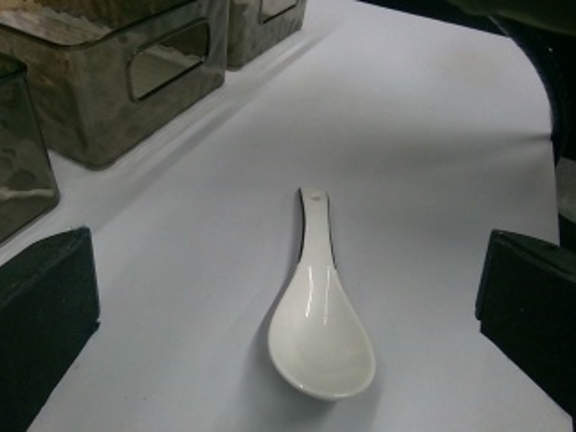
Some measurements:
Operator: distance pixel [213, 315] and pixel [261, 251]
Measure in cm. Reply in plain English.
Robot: A string stretched from pixel [213, 315] to pixel [261, 251] would measure 4.7 centimeters.
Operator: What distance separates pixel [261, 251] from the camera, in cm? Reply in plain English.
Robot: Pixel [261, 251] sits 21.0 centimeters from the camera.
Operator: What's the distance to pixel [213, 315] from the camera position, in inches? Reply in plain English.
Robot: From where the picture was taken, pixel [213, 315] is about 7.0 inches away.
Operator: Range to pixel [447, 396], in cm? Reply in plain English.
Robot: In this image, the depth of pixel [447, 396] is roughly 17.2 centimeters.
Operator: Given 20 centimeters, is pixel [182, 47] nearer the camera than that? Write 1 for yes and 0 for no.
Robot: 0
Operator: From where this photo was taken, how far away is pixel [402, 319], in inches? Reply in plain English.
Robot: The estimated depth of pixel [402, 319] from the camera is 7.7 inches.
